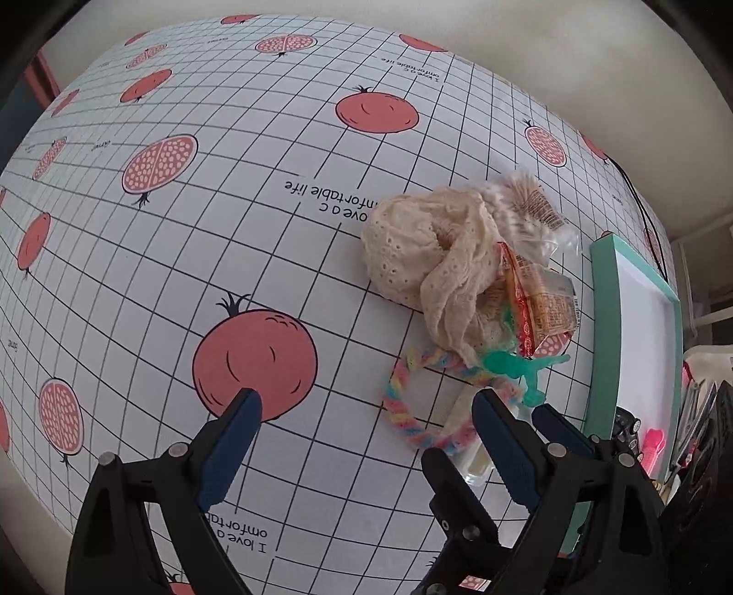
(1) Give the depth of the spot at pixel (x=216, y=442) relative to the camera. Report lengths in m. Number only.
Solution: 0.072
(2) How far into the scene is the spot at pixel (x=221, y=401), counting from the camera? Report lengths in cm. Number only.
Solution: 13.5
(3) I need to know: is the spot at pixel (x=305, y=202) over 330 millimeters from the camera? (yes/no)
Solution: No
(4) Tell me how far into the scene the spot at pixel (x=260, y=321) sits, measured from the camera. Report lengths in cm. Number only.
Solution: 14.7
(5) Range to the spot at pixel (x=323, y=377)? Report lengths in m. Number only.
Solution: 0.147
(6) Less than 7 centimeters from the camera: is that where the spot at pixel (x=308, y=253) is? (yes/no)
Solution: No
